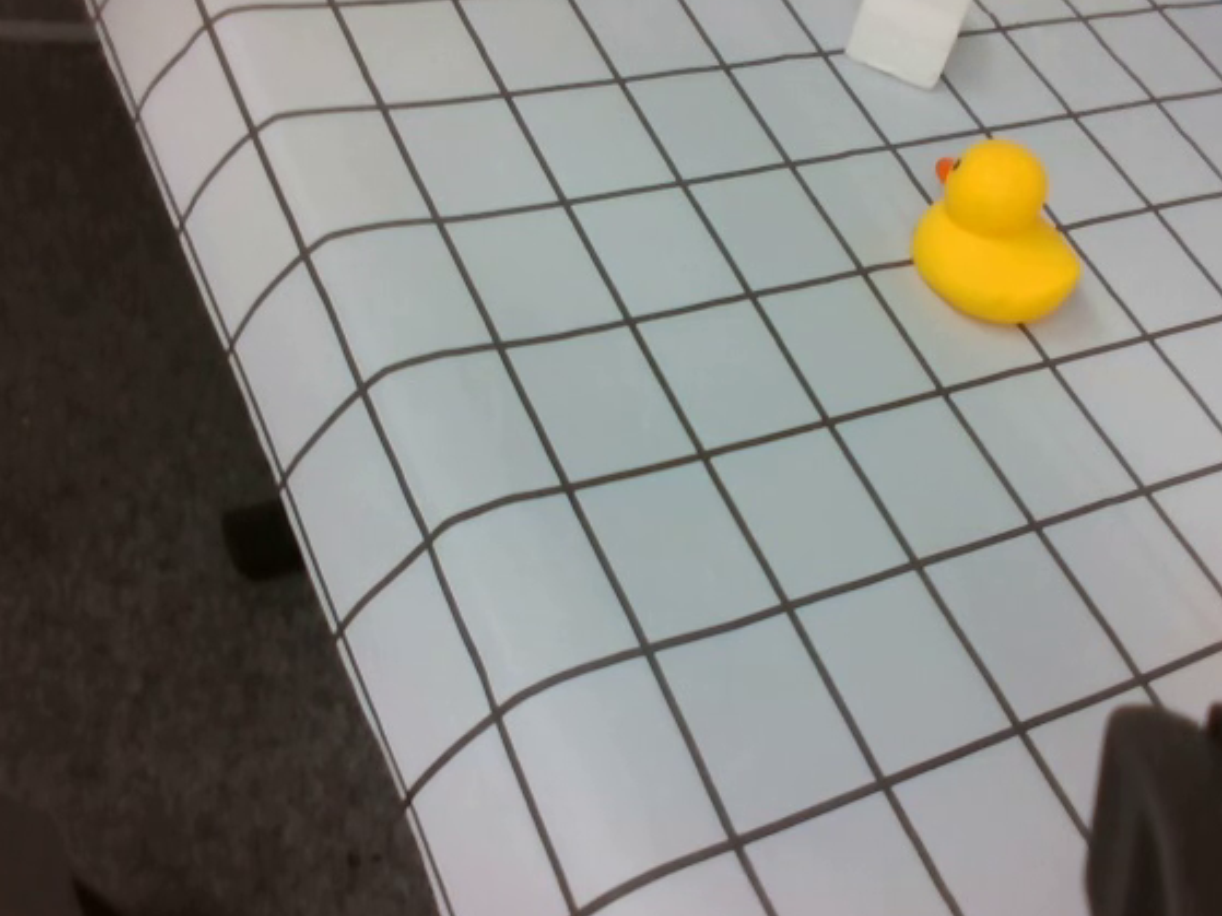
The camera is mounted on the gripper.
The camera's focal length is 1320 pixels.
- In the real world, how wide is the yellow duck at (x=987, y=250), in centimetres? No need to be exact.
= 4
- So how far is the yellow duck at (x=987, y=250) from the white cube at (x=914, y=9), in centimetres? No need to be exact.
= 11
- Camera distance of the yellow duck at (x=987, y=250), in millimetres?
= 393
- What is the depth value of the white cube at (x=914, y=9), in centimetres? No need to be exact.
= 45
